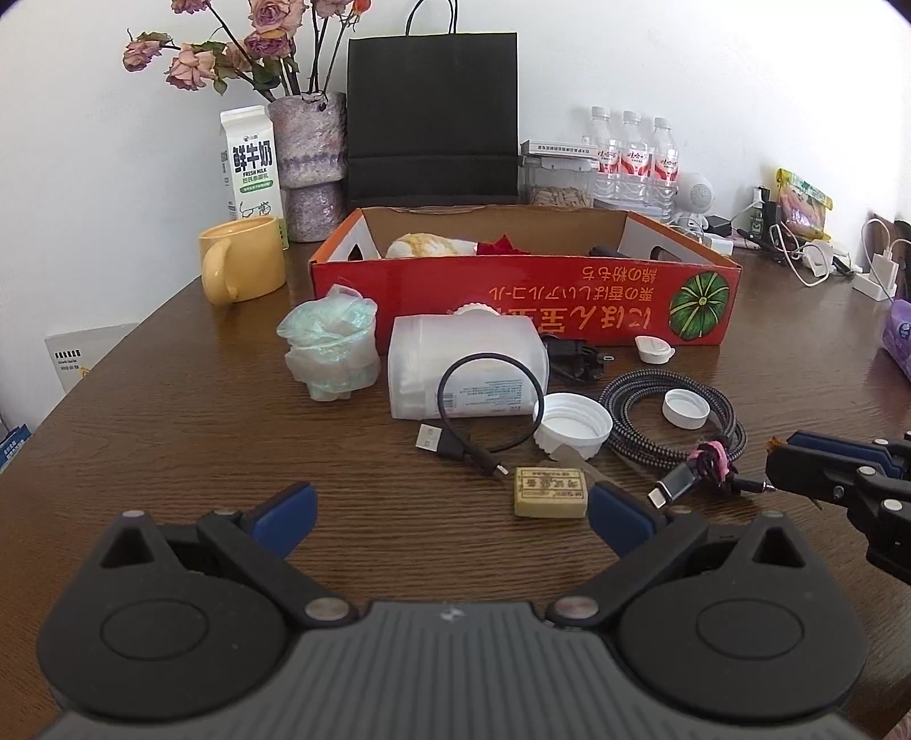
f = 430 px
Give me the range from the camera to the crumpled plastic bag. Round it. Tell me briefly. Approximately 9 inches.
which is deeper the translucent plastic jar or the yellow mug
Answer in a sentence. The more distant is the yellow mug.
Check which of the white lid and the tan wrapped block is farther from the camera. Answer in a sentence. The white lid is more distant.
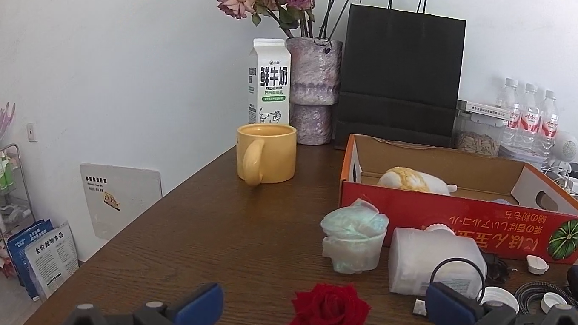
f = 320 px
Give me the range from the camera to the white plastic container. Round it. Tell me briefly. Approximately 10 inches.
which is deeper the yellow mug or the dark wood-grain table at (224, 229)
Answer in a sentence. The more distant is the yellow mug.
Check which of the red rose and the crumpled pale cup is farther from the camera. Answer in a sentence. The crumpled pale cup is more distant.
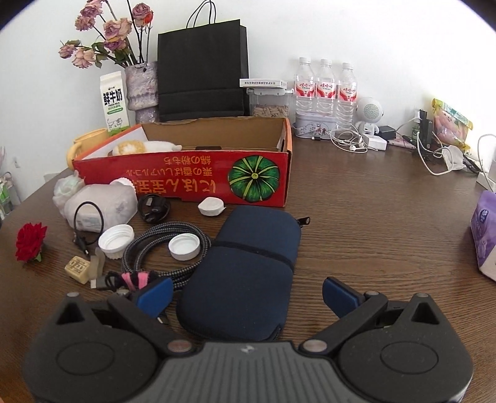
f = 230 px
Give me the range from the camera to the navy zip pouch. Round it. Tell me briefly. Approximately 6 inches.
which is deeper the white cap or the red cardboard box
Answer in a sentence. The more distant is the red cardboard box.
Check which of the plush toy and the black paper bag is farther from the camera. Answer in a sentence. The black paper bag is more distant.
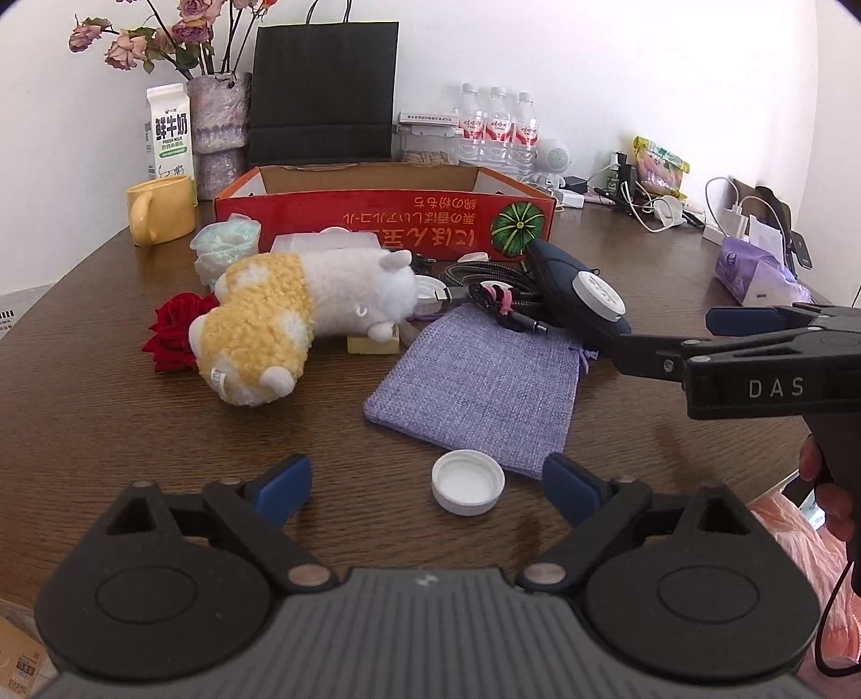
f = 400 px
Give me the range from the camera to the small pale block. Round it. Tell me briefly. Approximately 9 inches.
which is deeper the red fabric rose or the yellow mug
Answer in a sentence. The more distant is the yellow mug.
Check which of the milk carton and the dark wooden table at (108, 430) is farther from the camera. Answer in a sentence. The milk carton is more distant.
